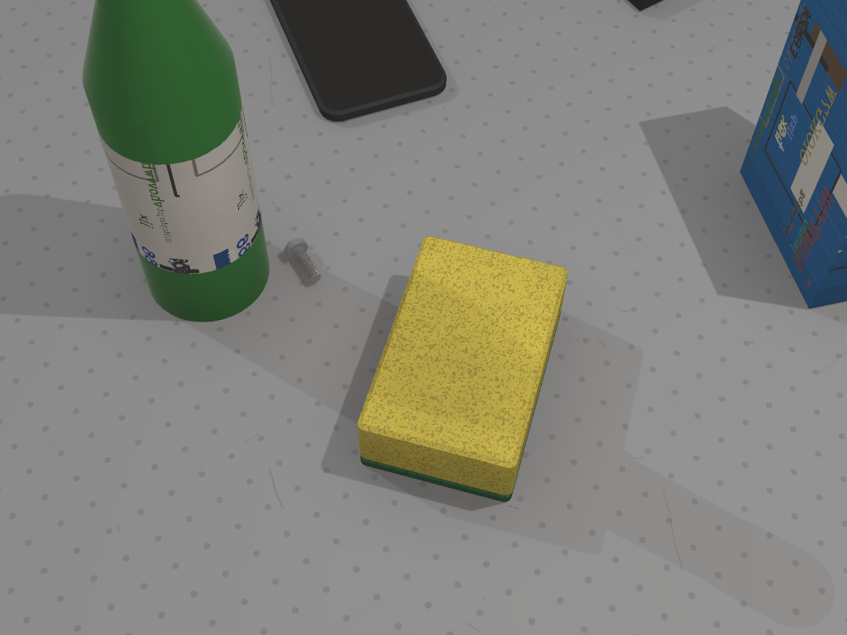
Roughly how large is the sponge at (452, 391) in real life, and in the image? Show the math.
Actual size ≈ 11.1 cm
Opposite edges: (428, 482), (490, 250)
Apparent size = √((490 - 428)² + (482 - 250)²) = 240 px
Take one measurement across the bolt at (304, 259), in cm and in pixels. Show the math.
Actual size ≈ 2.4 cm
Opposite edges: (290, 241), (319, 279)
Apparent size = √((319 - 290)² + (279 - 241)²) = 48 px
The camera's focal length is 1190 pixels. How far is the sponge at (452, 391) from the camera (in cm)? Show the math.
Depth = focal length · actual size / apparent size = 1190 · 11.1 / 240 = 55.0 cm
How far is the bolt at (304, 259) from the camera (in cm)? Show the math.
Depth = focal length · actual size / apparent size = 1190 · 2.4 / 48 = 59.5 cm
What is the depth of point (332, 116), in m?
0.636
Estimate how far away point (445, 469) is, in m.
0.508
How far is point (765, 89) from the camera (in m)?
0.657
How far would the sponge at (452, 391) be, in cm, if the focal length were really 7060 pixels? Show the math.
Depth = focal length · actual size / apparent size = 7060 · 11.1 / 240 = 326.5 cm
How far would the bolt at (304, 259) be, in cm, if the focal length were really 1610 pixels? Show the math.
Depth = focal length · actual size / apparent size = 1610 · 2.4 / 48 = 80.5 cm
